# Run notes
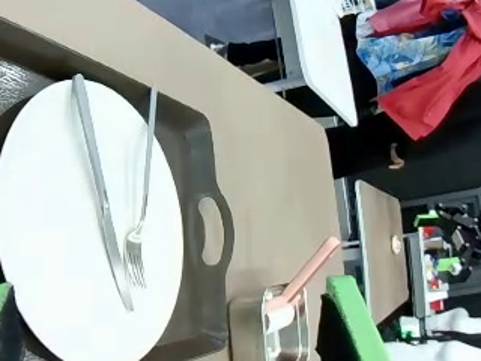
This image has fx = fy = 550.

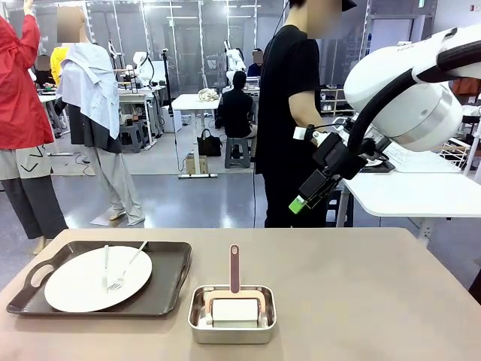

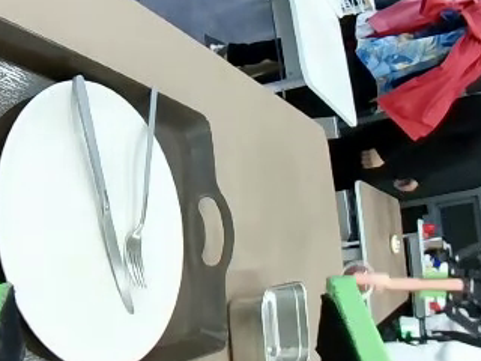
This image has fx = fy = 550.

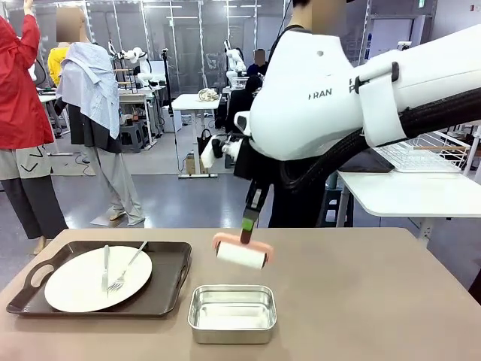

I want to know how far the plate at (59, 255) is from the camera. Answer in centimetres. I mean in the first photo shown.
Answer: 42 cm
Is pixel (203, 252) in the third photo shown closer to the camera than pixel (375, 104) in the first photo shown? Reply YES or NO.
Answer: YES
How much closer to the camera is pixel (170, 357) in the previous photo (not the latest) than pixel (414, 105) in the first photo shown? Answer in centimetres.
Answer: 141 cm
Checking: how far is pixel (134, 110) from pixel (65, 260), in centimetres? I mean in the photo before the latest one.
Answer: 18 cm
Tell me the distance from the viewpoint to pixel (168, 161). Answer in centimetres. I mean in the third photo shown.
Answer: 62 cm
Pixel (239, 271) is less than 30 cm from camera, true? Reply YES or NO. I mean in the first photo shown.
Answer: NO
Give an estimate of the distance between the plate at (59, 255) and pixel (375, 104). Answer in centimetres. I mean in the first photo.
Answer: 183 cm
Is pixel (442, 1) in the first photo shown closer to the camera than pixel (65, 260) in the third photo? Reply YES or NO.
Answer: NO
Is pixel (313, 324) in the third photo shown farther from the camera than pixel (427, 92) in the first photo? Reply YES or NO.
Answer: NO
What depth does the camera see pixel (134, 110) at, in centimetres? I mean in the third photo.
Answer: 53 cm
